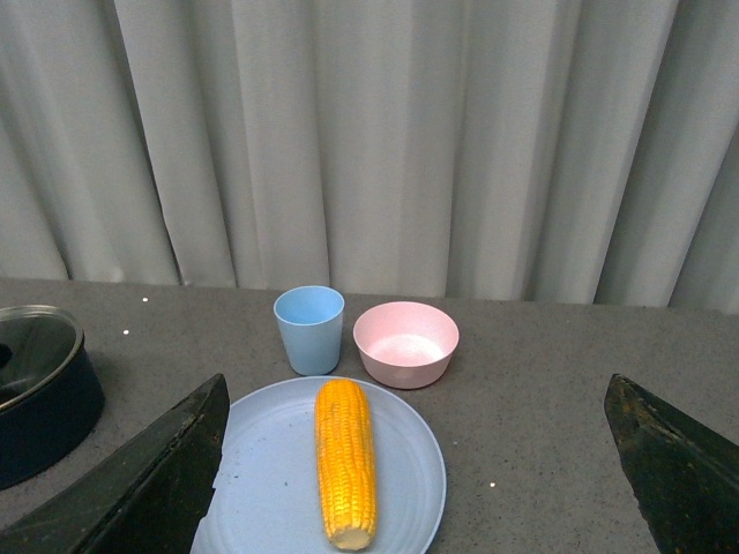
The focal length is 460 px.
Operator: So how far away from us is the plate located at (x=271, y=486) in this picture?
Robot: 404 mm, roughly.
Operator: If I'm looking through this camera, how far away is the surface at (x=501, y=383)?
Robot: Close to 520 mm.
Operator: The plate located at (x=271, y=486) and the corn located at (x=348, y=461): distance?
Robot: Estimated: 83 mm.
Operator: Where along the depth axis is the corn located at (x=348, y=461), counting from the camera?
Robot: About 374 mm.
Operator: What's the camera depth reading for the surface at (x=676, y=195)?
Robot: 577 mm from the camera.
Operator: What's the range from the camera to the surface at (x=116, y=367)?
Robot: Estimated at 548 mm.
Operator: Can you tell how much farther the camera is from the surface at (x=625, y=208) than from the surface at (x=356, y=534)?
Robot: The gap is 288 mm.
